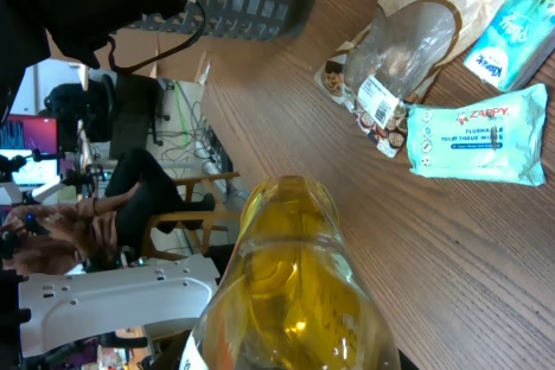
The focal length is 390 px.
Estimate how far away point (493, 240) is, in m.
0.352
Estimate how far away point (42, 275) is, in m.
0.378
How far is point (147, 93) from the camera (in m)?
4.376
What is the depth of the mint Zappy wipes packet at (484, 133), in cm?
35.7
